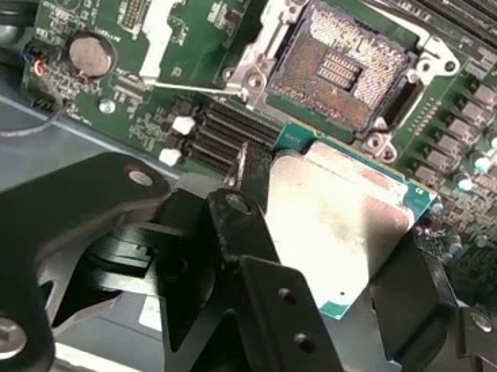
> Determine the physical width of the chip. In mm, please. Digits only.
56
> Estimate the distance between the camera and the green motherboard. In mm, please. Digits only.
261
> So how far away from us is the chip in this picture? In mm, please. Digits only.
266
